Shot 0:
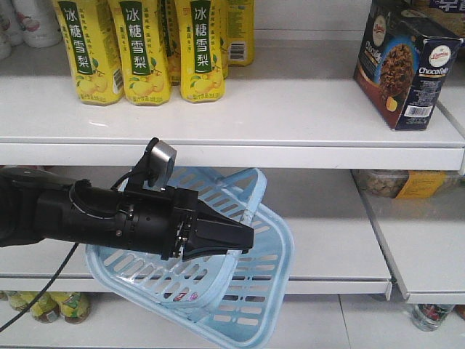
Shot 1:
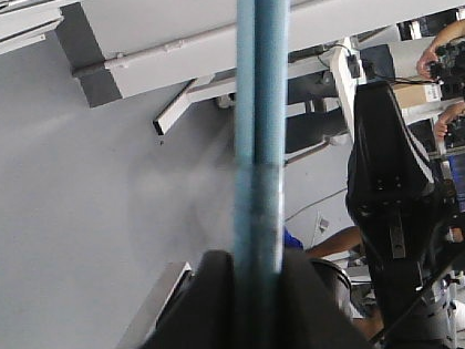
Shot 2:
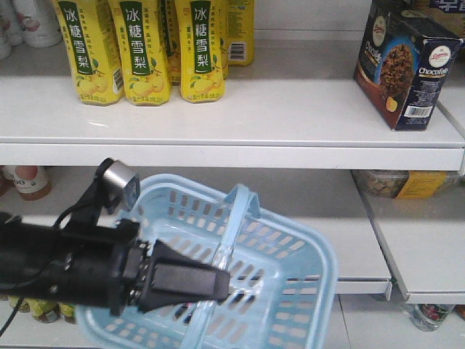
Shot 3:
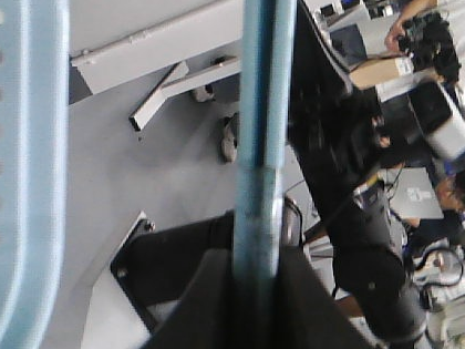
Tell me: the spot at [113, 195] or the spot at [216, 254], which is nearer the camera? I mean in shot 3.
The spot at [216, 254], I think.

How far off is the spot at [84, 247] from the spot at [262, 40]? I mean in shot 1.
Straight line: 1.56 m.

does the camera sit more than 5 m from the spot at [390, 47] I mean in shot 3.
No

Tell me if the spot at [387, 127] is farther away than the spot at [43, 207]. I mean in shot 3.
Yes

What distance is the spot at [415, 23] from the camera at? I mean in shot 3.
I'd say 2.04 m.

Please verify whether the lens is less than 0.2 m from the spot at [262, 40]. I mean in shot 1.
Yes

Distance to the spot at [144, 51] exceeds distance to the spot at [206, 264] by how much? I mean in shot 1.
Approximately 1.46 m.

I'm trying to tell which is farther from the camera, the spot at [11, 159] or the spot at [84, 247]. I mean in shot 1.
The spot at [84, 247], it's more distant.

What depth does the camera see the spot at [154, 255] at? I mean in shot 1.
About 1.92 m from the camera.

